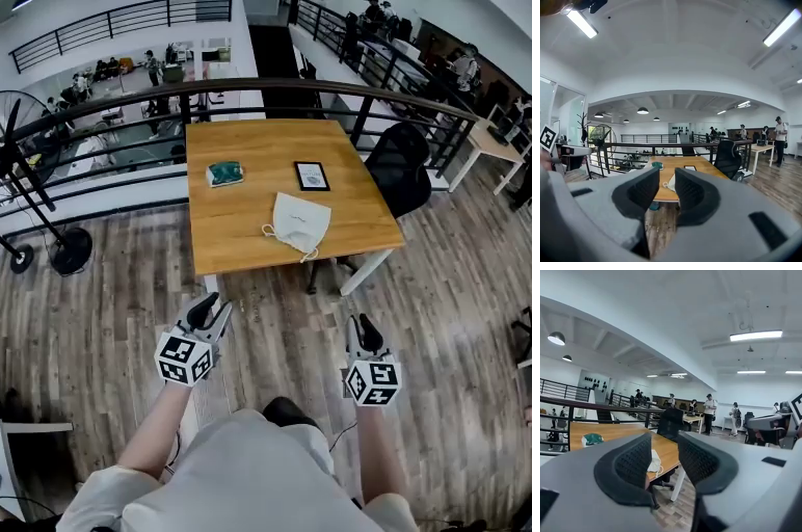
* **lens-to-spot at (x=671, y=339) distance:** 210 centimetres
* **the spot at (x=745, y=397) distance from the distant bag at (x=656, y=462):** 578 centimetres
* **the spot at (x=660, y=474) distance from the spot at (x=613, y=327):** 182 centimetres
